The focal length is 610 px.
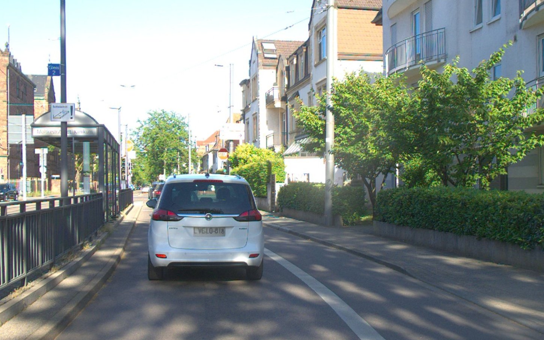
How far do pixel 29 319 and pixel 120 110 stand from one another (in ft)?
75.0

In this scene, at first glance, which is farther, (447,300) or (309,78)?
(309,78)

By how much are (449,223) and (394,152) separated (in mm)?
7712

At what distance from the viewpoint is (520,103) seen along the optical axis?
13.8m

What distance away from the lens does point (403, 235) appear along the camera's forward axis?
49.6ft

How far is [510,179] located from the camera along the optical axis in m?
17.9

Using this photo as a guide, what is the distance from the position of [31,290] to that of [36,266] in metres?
0.71

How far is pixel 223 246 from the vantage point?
8.76 metres

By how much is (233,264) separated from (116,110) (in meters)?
20.8

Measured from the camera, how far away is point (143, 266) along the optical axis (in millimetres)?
10958

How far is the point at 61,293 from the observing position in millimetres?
7450

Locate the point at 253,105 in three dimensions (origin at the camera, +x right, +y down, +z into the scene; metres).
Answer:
(-1.68, -5.63, 55.54)

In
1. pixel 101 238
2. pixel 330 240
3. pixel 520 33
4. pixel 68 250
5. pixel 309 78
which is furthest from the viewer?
pixel 309 78

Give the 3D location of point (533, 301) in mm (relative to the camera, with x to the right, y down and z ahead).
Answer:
(3361, 1614, 7798)

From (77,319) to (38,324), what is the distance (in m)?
0.67

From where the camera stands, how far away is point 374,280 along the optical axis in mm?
9665

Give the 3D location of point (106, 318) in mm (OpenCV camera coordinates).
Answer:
(-1872, 1602, 6814)

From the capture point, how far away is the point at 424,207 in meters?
13.7

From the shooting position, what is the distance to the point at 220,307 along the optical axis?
7.48m

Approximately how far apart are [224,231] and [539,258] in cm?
519

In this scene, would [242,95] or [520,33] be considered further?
[242,95]

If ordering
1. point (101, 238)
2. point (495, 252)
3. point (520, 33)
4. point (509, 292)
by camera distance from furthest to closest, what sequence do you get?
1. point (520, 33)
2. point (101, 238)
3. point (495, 252)
4. point (509, 292)

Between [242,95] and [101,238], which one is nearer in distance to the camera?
[101,238]
